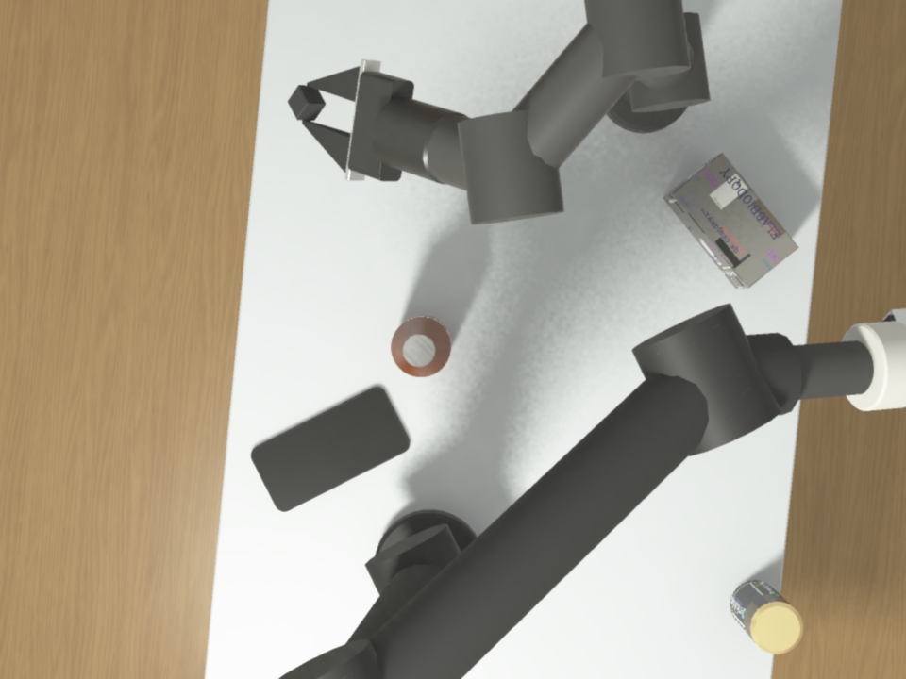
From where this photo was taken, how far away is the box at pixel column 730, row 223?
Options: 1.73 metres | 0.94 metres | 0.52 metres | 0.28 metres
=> 1.73 metres
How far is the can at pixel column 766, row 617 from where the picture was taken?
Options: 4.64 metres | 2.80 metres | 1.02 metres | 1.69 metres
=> 1.69 metres
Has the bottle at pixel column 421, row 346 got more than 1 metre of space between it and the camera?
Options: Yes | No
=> Yes
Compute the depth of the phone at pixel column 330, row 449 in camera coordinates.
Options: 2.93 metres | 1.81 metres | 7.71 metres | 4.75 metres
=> 1.81 metres
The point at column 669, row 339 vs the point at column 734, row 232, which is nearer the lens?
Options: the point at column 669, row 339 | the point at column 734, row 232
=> the point at column 669, row 339
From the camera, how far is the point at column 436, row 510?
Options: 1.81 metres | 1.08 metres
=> 1.81 metres
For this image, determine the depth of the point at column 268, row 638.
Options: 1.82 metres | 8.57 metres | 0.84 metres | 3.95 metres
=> 1.82 metres
